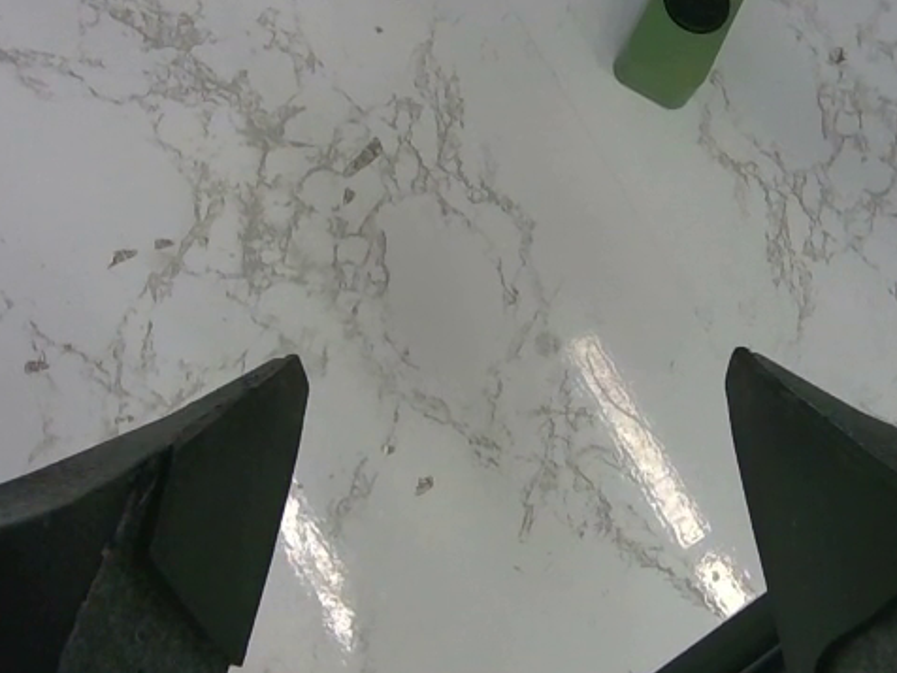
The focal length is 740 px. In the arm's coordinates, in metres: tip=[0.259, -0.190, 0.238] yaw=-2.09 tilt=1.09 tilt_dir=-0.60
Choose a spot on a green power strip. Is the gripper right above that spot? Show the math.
Green power strip: at (668, 57)
Spot straight below the gripper: (453, 410)
Gap right in the picture ≈ 0.108 m
Gap up in the picture ≈ 0.179 m
Picture right, in the arm's axes = (cos(yaw), sin(yaw)) = (cos(-2.09), sin(-2.09)) = (-0.496, -0.868)
Picture up, in the arm's axes = (-sin(yaw), cos(yaw)) = (0.868, -0.496)
Move = gap right × picture right + gap up × picture up = 0.108 × (-0.496, -0.868) + 0.179 × (0.868, -0.496) = (0.102, -0.183) m
New position = tip + move = (0.259, -0.190) + (0.102, -0.183) = (0.361, -0.373) m
Distance to move = √(0.102² + (-0.183)²) = 0.210 m
Lined up (within 0.02 m)? 0.210 ≥ 0.02, so no
